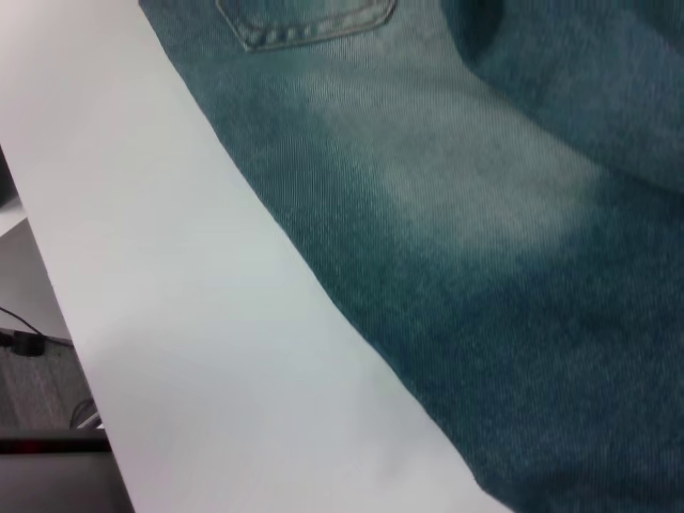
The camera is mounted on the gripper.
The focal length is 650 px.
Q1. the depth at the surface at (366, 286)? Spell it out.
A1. ten inches

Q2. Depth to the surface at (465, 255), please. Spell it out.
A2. nine inches

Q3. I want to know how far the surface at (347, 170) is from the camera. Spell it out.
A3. ten inches

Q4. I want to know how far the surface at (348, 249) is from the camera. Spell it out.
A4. ten inches

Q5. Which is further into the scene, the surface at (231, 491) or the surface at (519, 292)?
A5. the surface at (231, 491)

